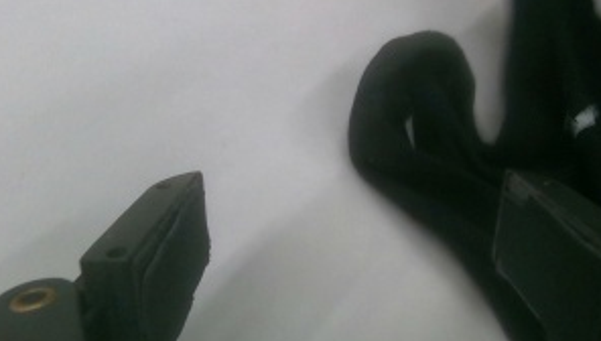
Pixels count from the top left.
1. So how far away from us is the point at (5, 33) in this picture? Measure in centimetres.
16.1 centimetres
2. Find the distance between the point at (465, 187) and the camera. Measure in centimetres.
14.4 centimetres
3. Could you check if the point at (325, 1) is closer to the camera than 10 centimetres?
nope
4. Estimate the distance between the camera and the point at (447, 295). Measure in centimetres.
12.5 centimetres
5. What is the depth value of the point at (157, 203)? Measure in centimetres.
8.4 centimetres
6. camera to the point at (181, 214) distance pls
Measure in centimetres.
8.5 centimetres
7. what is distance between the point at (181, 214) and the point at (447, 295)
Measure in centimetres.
8.1 centimetres
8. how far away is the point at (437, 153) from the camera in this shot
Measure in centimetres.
16.1 centimetres
